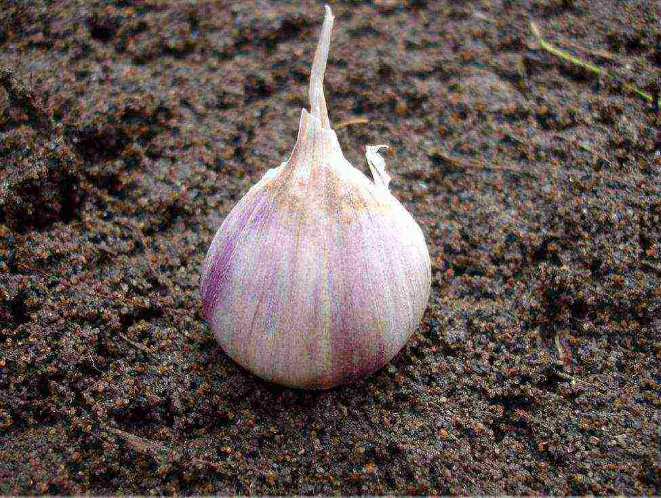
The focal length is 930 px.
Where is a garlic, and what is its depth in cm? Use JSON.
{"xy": [317, 263], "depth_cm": 11.1}
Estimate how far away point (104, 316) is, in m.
0.133
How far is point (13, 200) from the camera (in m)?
0.144
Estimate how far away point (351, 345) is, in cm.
11.4
